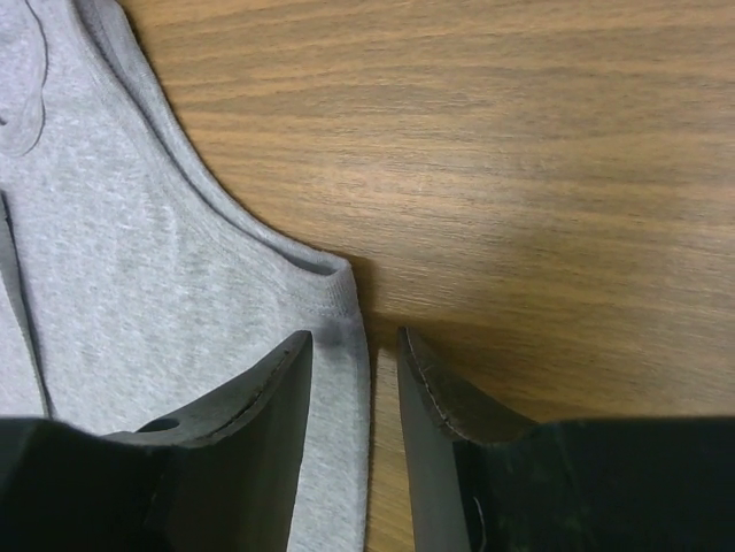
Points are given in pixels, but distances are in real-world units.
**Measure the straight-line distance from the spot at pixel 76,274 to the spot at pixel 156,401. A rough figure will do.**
Approx. 3 inches.

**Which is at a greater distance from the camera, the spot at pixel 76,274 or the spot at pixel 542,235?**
The spot at pixel 76,274.

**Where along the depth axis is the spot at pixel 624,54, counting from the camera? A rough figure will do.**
Approx. 4 inches.

